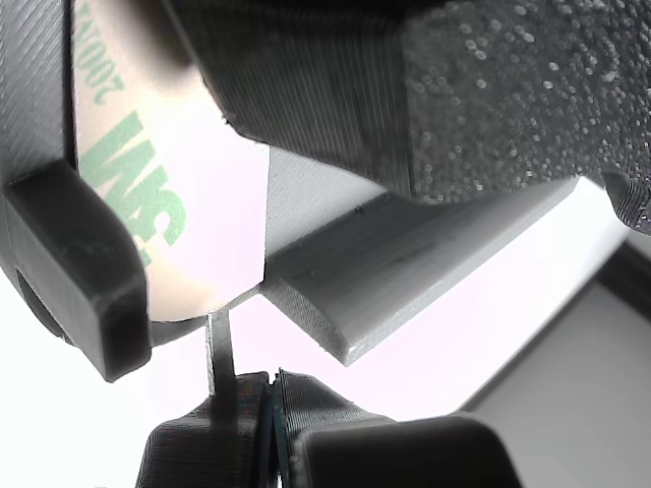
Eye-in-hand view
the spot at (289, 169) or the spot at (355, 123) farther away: spot at (289, 169)
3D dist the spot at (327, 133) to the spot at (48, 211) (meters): 0.029
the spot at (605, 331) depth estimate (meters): 0.929
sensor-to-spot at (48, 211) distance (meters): 0.065
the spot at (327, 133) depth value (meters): 0.064
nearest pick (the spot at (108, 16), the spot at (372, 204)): spot at (108, 16)
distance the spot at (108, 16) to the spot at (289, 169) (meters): 0.049
